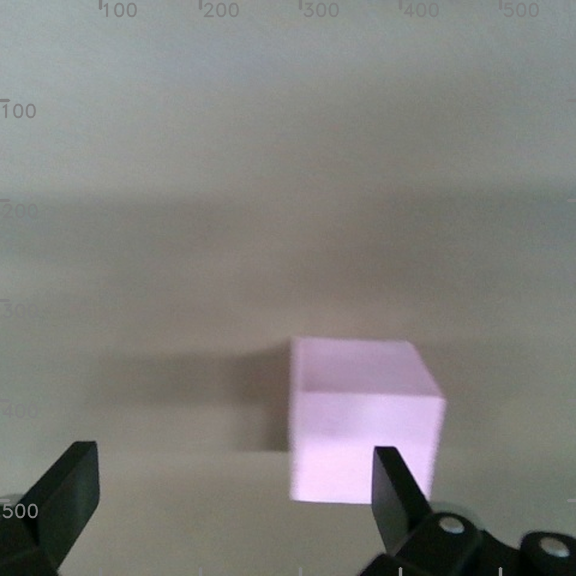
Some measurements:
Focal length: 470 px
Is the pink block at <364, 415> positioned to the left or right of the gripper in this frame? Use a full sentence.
In the photo, the pink block at <364, 415> is found to the right of the gripper.
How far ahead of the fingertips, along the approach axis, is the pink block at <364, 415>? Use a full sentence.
Projected onto the approach axis, the distance from the fingertips to the pink block at <364, 415> comes to 1.5 inches.
